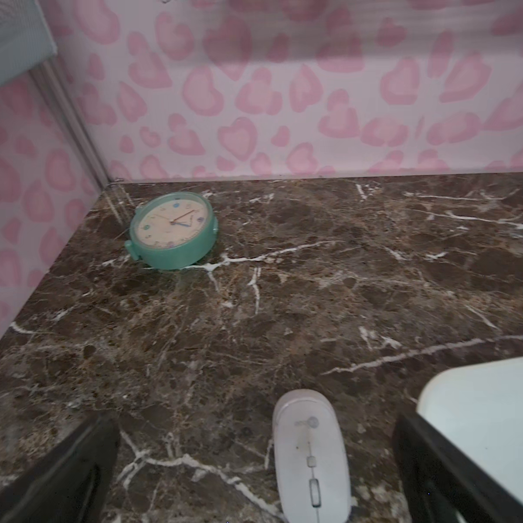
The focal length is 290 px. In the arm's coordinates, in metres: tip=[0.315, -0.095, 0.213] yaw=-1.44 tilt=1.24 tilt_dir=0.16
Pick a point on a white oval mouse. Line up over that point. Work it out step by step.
White oval mouse: at (309, 447)
Spot straight below the gripper: (278, 508)
Error right in the picture ≈ 0.028 m
Error up in the picture ≈ 0.033 m
Picture right, in the arm's axes = (cos(yaw), sin(yaw)) = (cos(-1.44), sin(-1.44)) = (0.130, -0.991)
Picture up, in the arm's axes = (-sin(yaw), cos(yaw)) = (0.991, 0.130)
Move = error right × picture right + error up × picture up = 0.028 × (0.130, -0.991) + 0.033 × (0.991, 0.130) = (0.036, -0.023) m
Target = tip + move = (0.315, -0.095) + (0.036, -0.023) = (0.351, -0.118) m
Length of the move = √(0.036² + (-0.023)²) = 0.043 m
Already lined up (within 0.02 m)? 0.043 ≥ 0.02, so no
